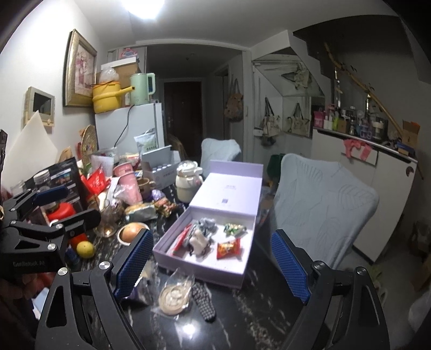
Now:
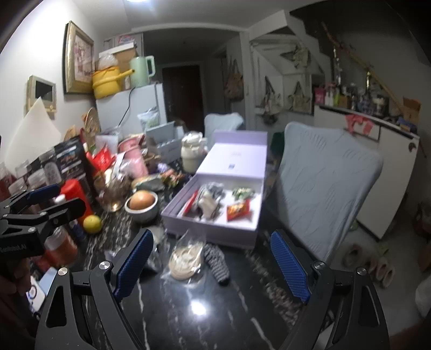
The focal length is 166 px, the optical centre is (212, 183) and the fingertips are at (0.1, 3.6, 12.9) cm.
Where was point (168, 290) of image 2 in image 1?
[157, 323]
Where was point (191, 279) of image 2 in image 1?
[179, 316]
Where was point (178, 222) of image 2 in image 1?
[169, 259]
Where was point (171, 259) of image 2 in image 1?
[161, 294]
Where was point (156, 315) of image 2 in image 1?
[146, 344]
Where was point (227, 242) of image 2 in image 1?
[215, 281]
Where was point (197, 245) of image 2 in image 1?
[186, 283]
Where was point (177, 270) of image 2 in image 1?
[166, 306]
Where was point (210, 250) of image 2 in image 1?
[198, 290]
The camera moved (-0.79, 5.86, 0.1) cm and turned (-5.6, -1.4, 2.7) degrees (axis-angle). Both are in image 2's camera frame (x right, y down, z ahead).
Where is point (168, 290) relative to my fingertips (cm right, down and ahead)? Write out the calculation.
In image 1: (157, 323)
Lens distortion: too large to triangulate
Estimated depth ≈ 25.8 cm
Right of the camera ≈ -8.3 cm
Down from the camera ≈ 20.0 cm
Offset = (right, down, depth) − fingertips = (-8.3, 20.0, 25.8) − (0.1, 3.6, 12.9) = (-8.4, 16.4, 12.9) cm
Between the fingers? no
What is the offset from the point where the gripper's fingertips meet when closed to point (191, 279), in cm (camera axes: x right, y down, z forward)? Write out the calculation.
In image 1: (179, 316)
Lens distortion: too large to triangulate
Estimated depth ≈ 27.7 cm
Right of the camera ≈ -4.0 cm
Down from the camera ≈ 18.3 cm
Offset = (right, down, depth) − fingertips = (-4.0, 18.3, 27.7) − (0.1, 3.6, 12.9) = (-4.1, 14.7, 14.8) cm
Between the fingers? no
